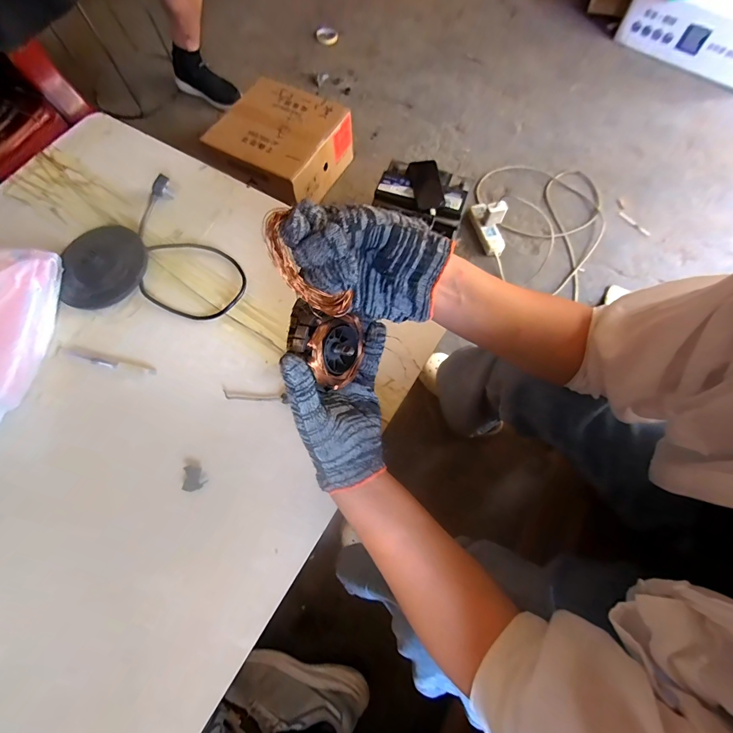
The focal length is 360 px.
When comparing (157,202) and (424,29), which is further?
(424,29)

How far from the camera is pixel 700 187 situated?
1.090 meters

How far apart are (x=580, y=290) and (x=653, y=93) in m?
0.872

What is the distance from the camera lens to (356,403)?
0.345 meters

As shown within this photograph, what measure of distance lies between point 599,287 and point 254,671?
4.030ft

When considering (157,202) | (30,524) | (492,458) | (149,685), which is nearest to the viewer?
(149,685)

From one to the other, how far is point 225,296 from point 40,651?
0.458 meters

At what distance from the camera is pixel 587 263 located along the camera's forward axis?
1031 millimetres

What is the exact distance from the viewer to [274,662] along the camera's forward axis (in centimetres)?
68.8

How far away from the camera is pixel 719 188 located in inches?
42.75

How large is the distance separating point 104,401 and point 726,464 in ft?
2.118

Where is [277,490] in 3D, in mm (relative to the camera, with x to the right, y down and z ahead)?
(-110, 155, 445)

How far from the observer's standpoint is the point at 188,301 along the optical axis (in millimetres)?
533

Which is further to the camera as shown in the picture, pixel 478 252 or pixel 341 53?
pixel 341 53

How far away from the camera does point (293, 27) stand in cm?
159.8

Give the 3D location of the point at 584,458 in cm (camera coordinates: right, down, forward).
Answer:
(27.9, 11.8, 45.7)

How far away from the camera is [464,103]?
4.080ft

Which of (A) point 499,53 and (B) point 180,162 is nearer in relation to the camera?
(B) point 180,162

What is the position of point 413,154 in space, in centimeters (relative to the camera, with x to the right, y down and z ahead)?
(15.9, -71.2, 120.2)

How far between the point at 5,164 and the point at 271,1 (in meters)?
1.296

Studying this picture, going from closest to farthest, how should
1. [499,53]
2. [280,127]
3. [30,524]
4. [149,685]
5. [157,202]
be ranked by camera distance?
1. [149,685]
2. [30,524]
3. [157,202]
4. [280,127]
5. [499,53]

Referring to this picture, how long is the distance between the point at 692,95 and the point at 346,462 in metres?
1.798

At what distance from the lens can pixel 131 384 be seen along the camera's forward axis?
488mm
